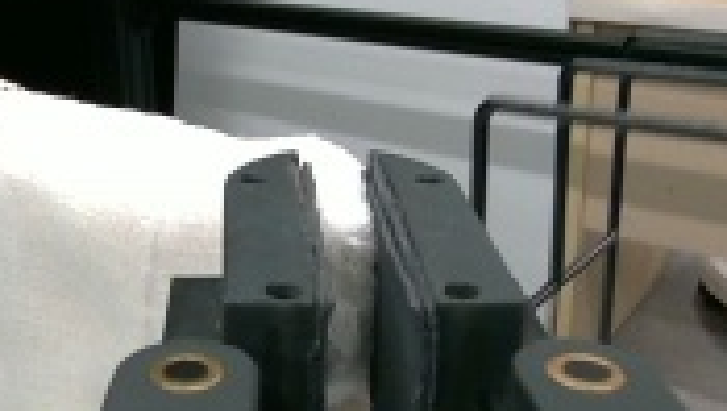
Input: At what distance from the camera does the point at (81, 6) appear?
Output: About 167 centimeters
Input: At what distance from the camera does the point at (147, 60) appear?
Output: About 163 centimeters
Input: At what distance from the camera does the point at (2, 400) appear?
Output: About 17 centimeters
